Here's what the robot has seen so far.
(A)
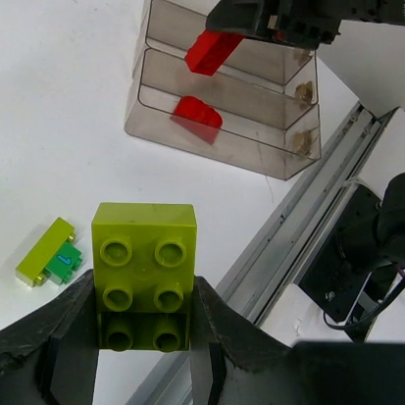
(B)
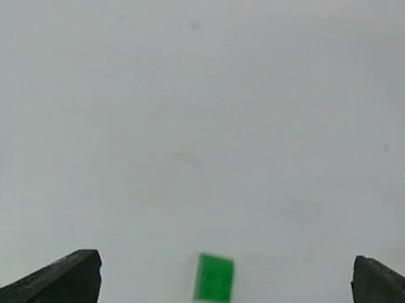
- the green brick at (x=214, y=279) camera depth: 43.8 centimetres
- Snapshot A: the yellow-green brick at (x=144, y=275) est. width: 3.2 centimetres
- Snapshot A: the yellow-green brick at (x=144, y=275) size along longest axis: 5.1 centimetres
